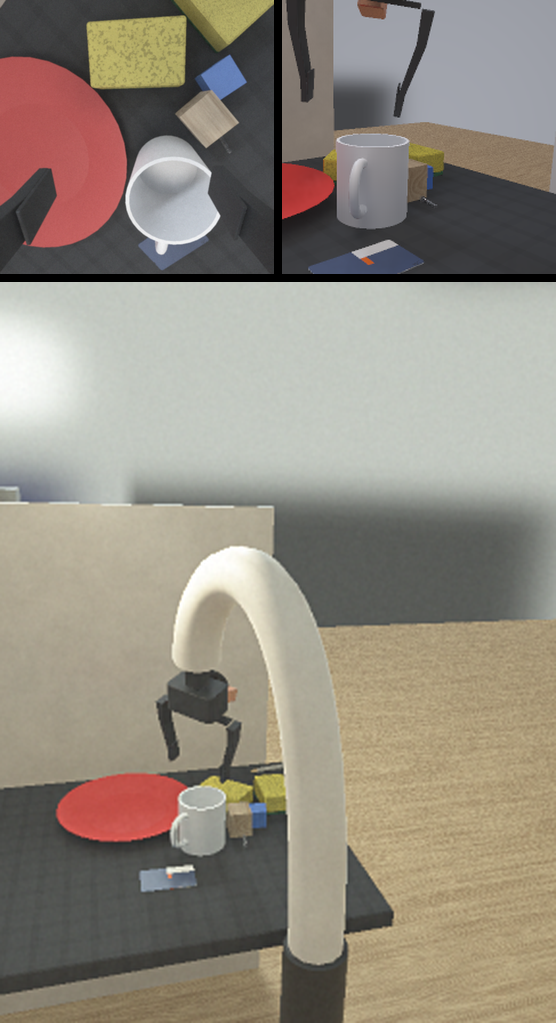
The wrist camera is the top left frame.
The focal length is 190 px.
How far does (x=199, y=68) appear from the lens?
21.7 cm

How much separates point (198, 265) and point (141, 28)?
314 mm

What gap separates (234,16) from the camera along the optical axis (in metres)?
0.169

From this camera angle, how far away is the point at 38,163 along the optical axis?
0.257m

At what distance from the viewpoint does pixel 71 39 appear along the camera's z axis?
22.4cm

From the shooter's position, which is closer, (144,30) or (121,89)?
(144,30)

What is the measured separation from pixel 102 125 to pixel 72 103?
0.047 meters

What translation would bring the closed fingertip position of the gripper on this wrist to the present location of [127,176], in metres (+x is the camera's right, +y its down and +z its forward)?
(-0.011, 0.024, 0.130)

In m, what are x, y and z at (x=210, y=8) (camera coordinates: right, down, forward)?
(0.066, -0.116, 0.170)

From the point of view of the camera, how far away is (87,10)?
21.6cm

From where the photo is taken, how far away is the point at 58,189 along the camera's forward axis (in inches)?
10.31

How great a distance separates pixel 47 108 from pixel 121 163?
0.119m

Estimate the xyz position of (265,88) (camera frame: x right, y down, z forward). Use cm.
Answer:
(14.7, -5.5, 21.4)

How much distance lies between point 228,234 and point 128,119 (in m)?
0.206

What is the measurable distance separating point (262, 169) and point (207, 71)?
0.143m

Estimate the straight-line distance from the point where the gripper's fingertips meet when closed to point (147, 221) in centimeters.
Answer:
8.0

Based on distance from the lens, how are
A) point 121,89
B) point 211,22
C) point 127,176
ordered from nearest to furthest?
point 211,22
point 121,89
point 127,176

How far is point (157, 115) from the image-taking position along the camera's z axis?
23.2 cm

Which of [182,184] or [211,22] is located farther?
[182,184]

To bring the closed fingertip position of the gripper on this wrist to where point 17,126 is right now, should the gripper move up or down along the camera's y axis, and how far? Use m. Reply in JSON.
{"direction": "up", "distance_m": 0.043}

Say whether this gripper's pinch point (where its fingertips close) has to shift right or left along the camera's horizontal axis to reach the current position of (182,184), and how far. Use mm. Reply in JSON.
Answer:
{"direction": "right", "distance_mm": 62}

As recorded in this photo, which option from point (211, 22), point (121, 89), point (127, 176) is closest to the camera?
point (211, 22)

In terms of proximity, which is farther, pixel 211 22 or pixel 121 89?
pixel 121 89

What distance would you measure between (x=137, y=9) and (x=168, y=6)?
3.5cm

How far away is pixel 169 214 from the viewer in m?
0.205

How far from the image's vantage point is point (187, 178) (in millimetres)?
241

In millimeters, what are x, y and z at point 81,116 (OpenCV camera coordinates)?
(-69, -25, 233)
